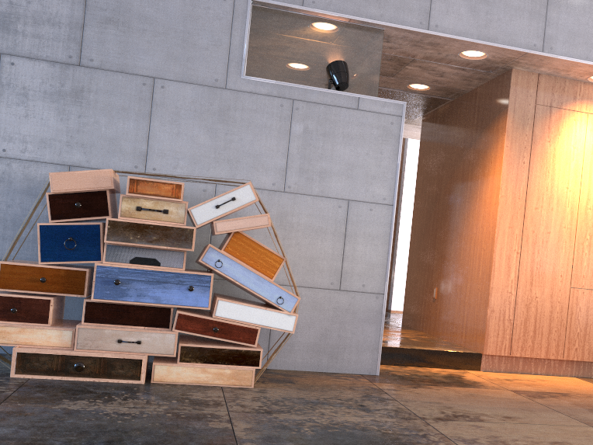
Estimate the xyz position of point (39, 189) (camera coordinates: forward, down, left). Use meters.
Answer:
(4.94, -0.22, 1.76)

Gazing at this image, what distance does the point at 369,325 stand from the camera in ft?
17.3

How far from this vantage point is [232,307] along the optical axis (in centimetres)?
438

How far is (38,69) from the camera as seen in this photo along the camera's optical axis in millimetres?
4964

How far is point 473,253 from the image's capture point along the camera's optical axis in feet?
21.0

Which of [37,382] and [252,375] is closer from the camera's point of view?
[37,382]

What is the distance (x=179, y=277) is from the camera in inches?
171

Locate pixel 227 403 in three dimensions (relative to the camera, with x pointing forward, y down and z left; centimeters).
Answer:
(385, 101, 38)

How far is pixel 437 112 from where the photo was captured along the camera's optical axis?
7871mm

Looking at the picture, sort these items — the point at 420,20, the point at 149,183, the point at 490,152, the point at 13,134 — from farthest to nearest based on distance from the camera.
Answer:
1. the point at 490,152
2. the point at 420,20
3. the point at 13,134
4. the point at 149,183

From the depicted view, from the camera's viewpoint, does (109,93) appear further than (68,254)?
Yes

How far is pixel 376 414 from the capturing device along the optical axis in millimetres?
3871

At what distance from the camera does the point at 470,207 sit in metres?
6.60

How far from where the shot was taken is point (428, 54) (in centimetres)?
598

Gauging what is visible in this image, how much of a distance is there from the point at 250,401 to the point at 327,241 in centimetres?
166

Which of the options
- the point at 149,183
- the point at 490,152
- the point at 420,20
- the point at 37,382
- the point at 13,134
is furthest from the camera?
the point at 490,152

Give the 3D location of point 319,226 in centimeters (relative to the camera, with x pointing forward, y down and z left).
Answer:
(524, 3, -18)

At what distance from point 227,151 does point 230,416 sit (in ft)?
7.27

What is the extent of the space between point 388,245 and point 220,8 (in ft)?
7.04

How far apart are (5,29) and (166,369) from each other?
2.57 meters

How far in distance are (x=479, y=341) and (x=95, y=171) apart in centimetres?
361

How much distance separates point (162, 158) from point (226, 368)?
1639 millimetres

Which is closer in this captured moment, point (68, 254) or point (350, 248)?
point (68, 254)
